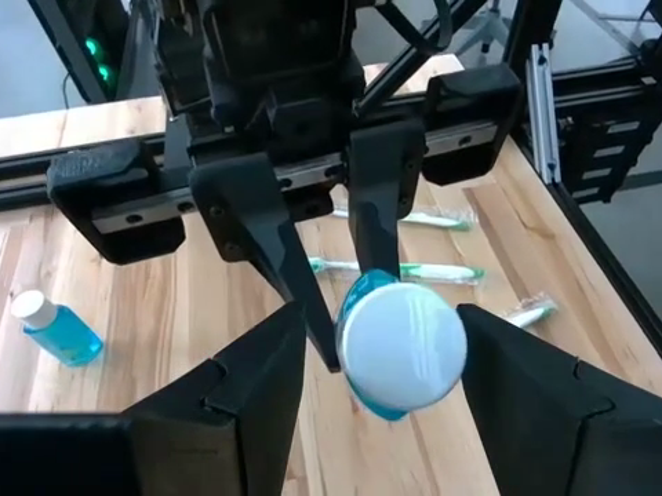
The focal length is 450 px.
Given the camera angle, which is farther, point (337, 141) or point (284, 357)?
point (337, 141)

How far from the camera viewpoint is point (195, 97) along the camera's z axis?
0.44m

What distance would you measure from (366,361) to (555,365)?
3.1 cm

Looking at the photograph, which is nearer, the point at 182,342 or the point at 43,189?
the point at 182,342

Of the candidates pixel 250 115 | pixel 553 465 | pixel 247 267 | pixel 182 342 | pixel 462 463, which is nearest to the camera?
pixel 553 465

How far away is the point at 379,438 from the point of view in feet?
1.13

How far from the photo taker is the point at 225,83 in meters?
0.17

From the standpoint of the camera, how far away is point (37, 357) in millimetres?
404

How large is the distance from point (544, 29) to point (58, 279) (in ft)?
1.94

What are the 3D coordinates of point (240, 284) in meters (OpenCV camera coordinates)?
(-0.088, 0.036, 0.440)

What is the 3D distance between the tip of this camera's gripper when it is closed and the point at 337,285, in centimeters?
32.3

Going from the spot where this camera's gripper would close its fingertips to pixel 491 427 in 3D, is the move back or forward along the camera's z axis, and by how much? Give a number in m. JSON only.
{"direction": "back", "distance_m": 0.024}

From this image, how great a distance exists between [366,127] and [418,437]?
26.2 centimetres

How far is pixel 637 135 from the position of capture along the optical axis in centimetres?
60.7

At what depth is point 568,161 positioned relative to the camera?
638 mm

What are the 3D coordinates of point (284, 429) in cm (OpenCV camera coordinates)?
(-0.8, 3.2, 7.8)

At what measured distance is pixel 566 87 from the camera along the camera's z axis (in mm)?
597

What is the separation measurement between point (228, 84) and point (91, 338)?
318mm

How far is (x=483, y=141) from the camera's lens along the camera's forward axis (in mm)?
197

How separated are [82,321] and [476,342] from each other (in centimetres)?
38.4

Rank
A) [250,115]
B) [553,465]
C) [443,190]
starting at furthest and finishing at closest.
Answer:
[443,190] → [250,115] → [553,465]

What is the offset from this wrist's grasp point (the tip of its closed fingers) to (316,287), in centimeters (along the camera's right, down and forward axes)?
(-1.9, -0.7, 4.1)

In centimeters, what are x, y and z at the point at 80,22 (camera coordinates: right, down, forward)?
(-79.3, -71.5, 143.5)

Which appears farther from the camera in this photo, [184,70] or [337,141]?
[184,70]

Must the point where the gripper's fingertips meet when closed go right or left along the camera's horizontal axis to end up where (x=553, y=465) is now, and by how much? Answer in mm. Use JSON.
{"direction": "right", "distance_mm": 19}

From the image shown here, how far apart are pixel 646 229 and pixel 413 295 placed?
5.902ft

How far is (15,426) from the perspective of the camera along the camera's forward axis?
0.04 meters
